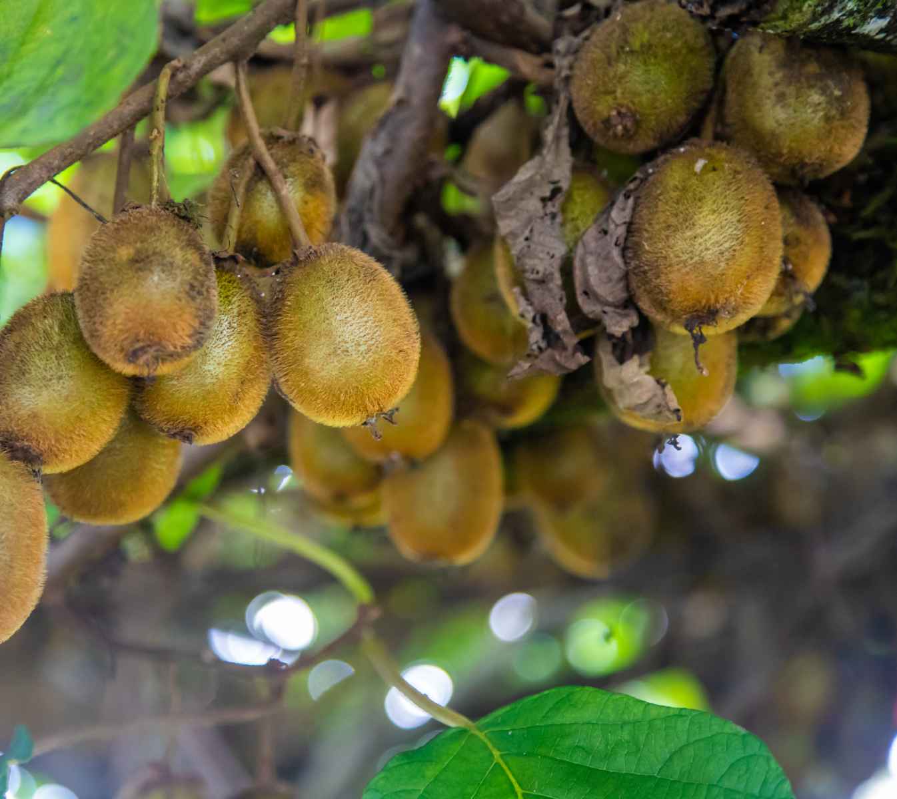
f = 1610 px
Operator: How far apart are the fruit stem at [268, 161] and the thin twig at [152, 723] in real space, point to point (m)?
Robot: Estimated: 0.273 meters.
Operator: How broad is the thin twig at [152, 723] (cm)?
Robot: Close to 0.4 centimeters.
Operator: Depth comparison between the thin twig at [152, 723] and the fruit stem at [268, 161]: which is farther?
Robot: The thin twig is the farther one.
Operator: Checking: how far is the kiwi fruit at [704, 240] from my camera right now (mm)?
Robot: It's 490 millimeters away.
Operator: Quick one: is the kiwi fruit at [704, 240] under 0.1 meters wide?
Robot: Yes.
